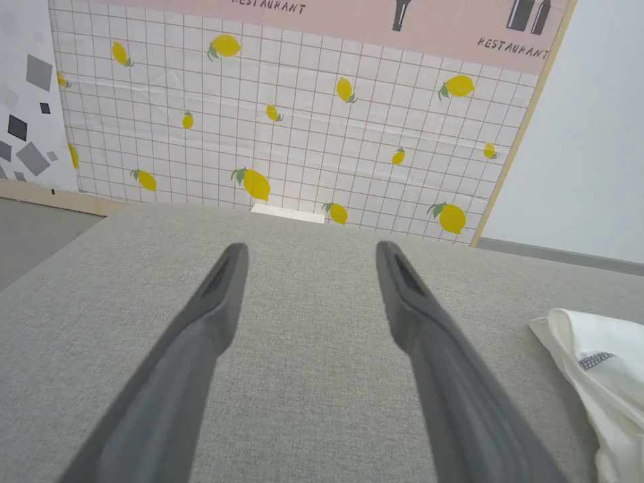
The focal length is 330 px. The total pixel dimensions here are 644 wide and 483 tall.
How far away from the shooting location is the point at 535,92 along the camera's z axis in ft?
2.712

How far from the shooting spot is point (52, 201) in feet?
3.408

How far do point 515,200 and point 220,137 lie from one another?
981mm

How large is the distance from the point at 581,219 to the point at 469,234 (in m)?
0.475

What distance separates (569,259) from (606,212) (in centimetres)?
19.7

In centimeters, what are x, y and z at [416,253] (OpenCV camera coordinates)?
(12.3, 1.5, 44.2)

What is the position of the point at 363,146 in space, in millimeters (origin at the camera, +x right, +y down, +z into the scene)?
(114, -264, 909)

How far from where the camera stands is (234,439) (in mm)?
205

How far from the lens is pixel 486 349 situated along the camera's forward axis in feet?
0.970

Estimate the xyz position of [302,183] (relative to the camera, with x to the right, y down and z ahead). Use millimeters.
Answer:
(-60, -174, 968)

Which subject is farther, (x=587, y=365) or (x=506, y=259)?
(x=506, y=259)

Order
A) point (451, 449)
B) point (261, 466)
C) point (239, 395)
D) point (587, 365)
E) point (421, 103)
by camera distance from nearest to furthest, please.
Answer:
point (451, 449)
point (261, 466)
point (239, 395)
point (587, 365)
point (421, 103)

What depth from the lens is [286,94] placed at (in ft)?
2.779

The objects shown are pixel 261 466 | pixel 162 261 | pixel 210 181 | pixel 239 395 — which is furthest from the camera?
pixel 210 181

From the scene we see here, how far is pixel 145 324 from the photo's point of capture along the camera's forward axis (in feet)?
0.877

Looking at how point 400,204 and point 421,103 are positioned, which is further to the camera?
point 400,204

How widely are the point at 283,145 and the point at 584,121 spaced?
2.990 ft

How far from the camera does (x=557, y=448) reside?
228mm

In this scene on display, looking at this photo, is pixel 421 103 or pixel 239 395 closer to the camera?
pixel 239 395

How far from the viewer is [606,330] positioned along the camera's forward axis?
283 millimetres

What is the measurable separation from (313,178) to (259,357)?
754 mm

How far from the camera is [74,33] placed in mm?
777

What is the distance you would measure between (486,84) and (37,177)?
4.467 ft
